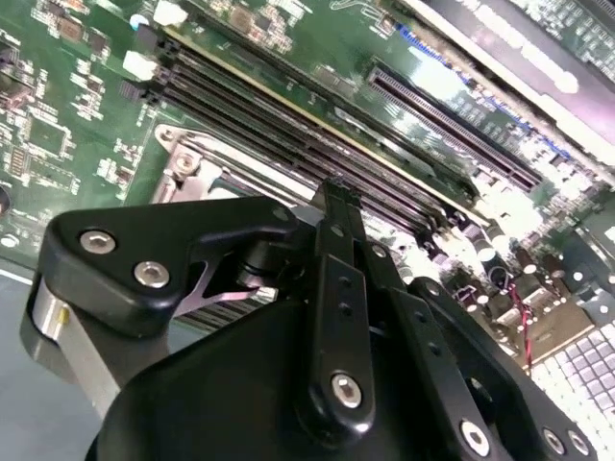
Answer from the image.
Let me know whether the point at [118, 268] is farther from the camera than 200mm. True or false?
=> false
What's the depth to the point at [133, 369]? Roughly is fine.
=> 65mm
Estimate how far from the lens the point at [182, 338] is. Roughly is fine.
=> 234mm
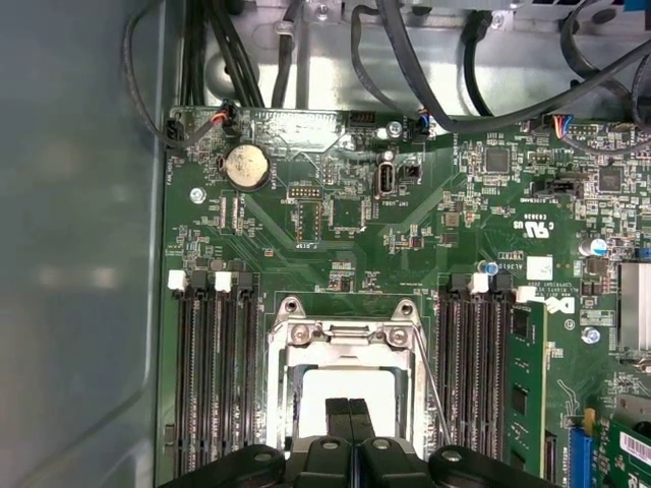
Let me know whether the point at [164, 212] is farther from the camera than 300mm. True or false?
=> false
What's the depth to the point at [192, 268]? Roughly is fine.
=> 194mm
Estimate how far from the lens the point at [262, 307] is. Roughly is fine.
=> 194mm
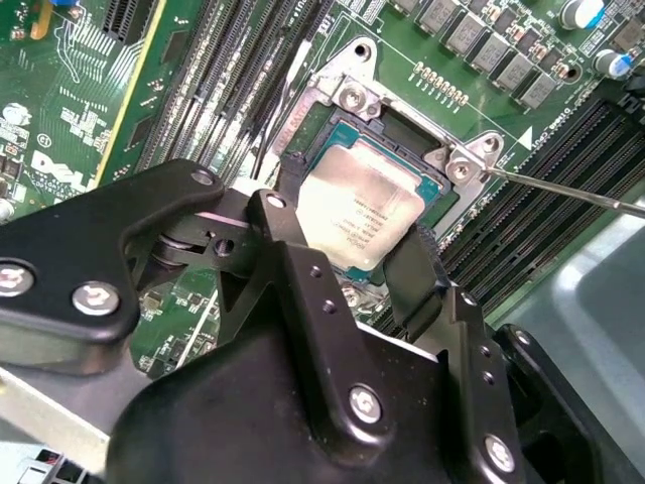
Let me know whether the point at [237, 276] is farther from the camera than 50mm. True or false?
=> true
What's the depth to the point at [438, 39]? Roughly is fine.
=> 125mm
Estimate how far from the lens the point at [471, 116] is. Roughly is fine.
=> 138mm
